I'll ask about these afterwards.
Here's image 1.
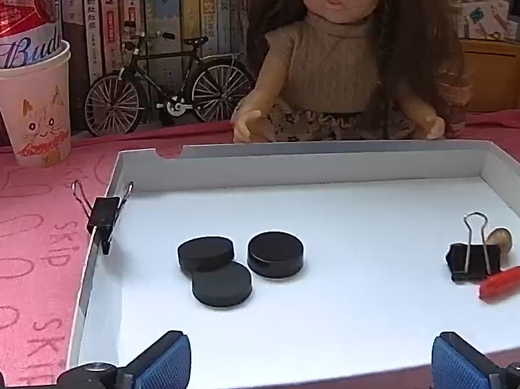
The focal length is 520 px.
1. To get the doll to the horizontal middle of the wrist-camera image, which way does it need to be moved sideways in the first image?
Left.
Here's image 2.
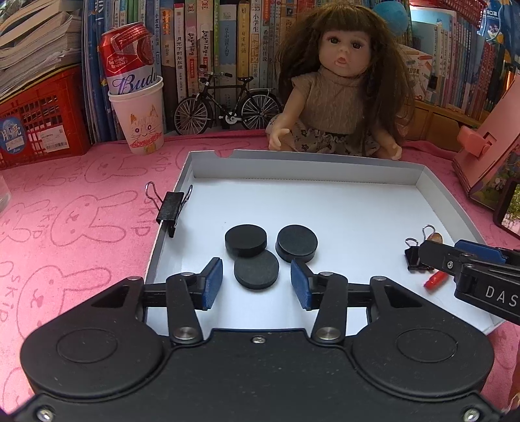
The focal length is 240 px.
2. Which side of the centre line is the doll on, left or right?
Right.
